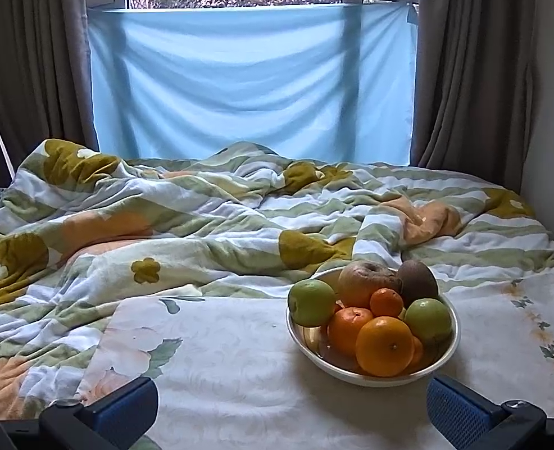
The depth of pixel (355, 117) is 63.6 in.
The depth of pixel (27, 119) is 54.8 in.
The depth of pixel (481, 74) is 52.7 in.
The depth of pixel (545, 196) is 48.3 in.
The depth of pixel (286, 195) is 49.8 in.
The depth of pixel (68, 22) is 48.7 in.
